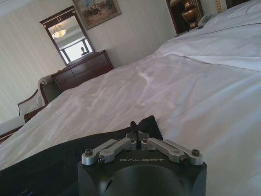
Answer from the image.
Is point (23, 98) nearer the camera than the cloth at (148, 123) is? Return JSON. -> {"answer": false}
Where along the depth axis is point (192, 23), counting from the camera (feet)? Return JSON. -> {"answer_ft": 7.5}
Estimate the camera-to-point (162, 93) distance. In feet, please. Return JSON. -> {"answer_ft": 1.7}
